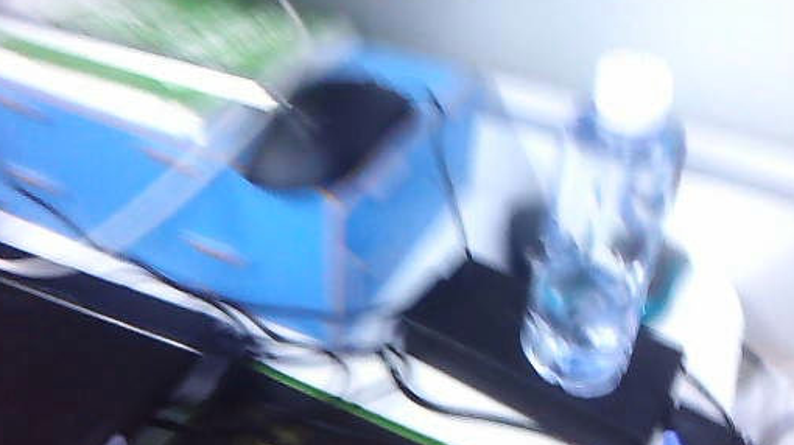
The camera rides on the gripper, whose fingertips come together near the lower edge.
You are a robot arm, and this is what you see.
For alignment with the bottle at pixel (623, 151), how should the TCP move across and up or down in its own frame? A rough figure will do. 0.07 m to the right, 0.08 m down
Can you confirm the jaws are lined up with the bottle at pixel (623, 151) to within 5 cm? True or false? false
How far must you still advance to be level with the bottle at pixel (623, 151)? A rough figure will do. 0.20 m
